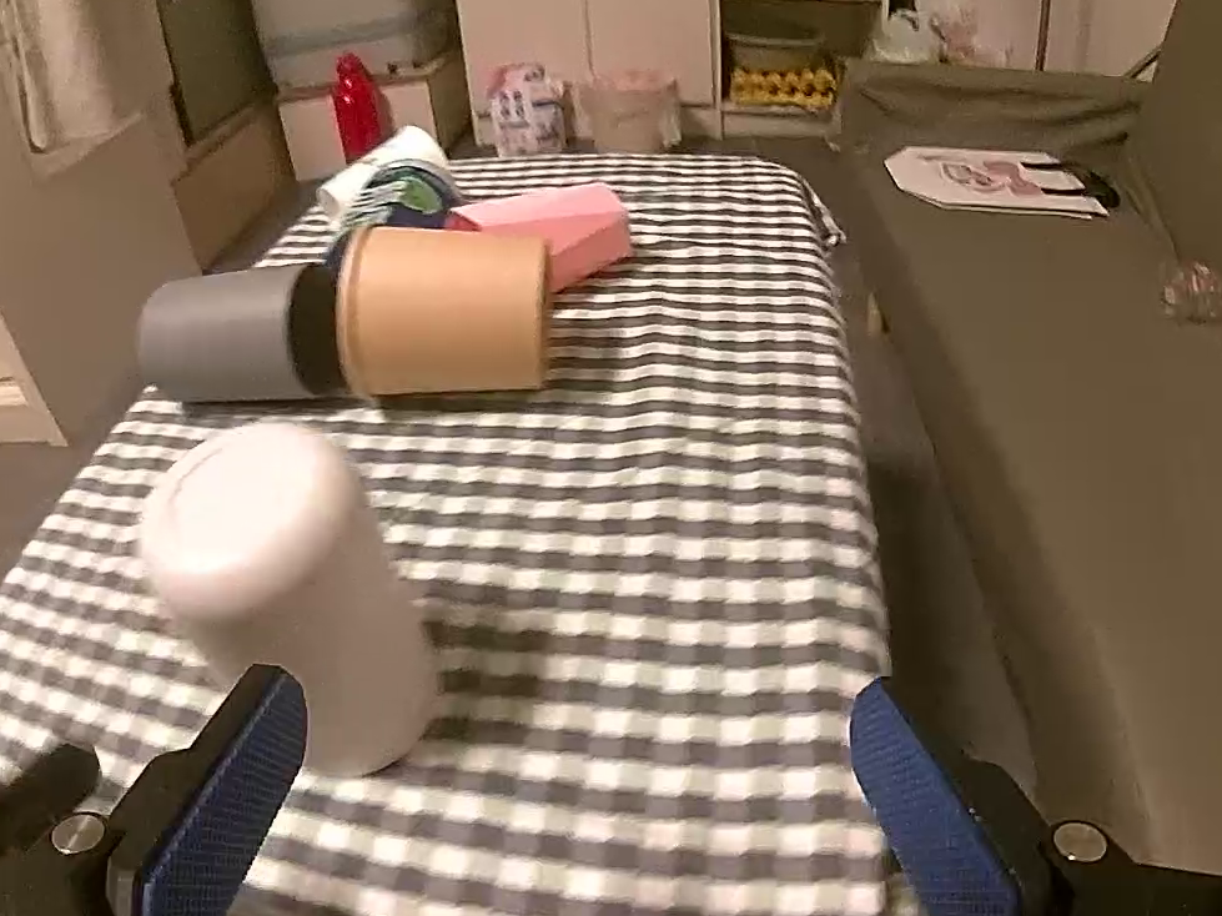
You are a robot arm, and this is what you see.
Moving the red bottle @ (x=356, y=97) and the brown paper cup @ (x=439, y=312) only sideways so that one eclipses the other as seen from the camera, which gets eclipsed, the brown paper cup @ (x=439, y=312) or the red bottle @ (x=356, y=97)?
Answer: the red bottle
Is a small rightward camera yaw a good way to centre the red bottle @ (x=356, y=97)?
Answer: no
If you ran a tape measure from the lens to each object, which of the red bottle @ (x=356, y=97) or the brown paper cup @ (x=439, y=312) would give the smaller reading?
Answer: the brown paper cup
If the camera swivels sideways, in which direction, right or left, does the red bottle @ (x=356, y=97) get centred before it is lost?
Answer: left
